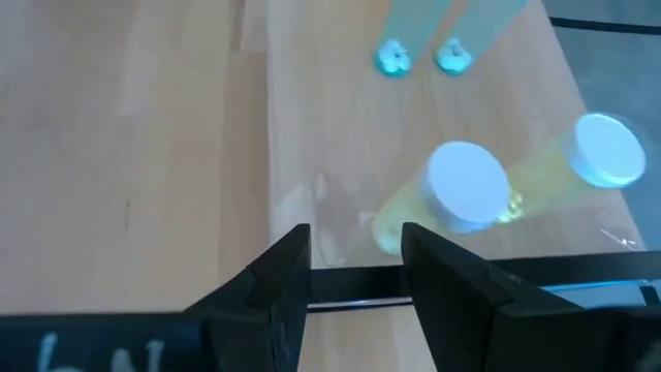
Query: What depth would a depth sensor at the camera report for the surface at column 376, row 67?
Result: Approx. 191 millimeters
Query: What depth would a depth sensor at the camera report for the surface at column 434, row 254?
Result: Approx. 85 millimeters
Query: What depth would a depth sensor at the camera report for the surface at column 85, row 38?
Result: Approx. 331 millimeters
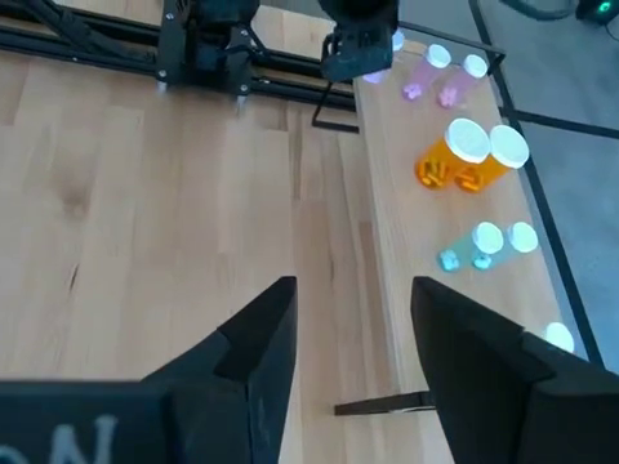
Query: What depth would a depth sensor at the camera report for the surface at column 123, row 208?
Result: Approx. 478 millimeters
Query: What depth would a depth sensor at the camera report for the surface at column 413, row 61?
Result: Approx. 521 millimeters
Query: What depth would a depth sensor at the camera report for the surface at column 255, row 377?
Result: Approx. 64 millimeters
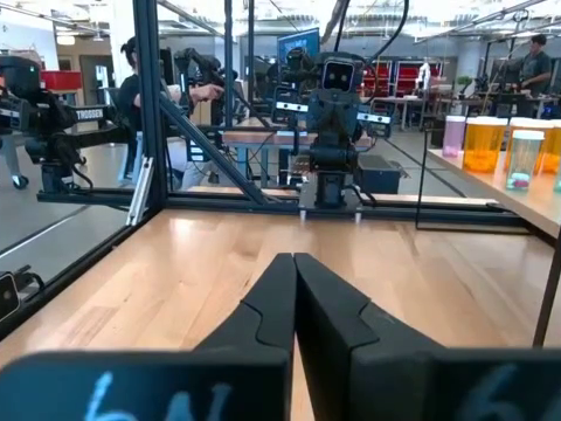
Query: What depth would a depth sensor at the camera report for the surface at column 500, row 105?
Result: Approx. 4893 millimeters
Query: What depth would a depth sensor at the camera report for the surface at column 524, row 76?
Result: Approx. 4790 millimeters
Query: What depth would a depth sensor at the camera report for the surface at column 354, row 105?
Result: Approx. 561 millimeters
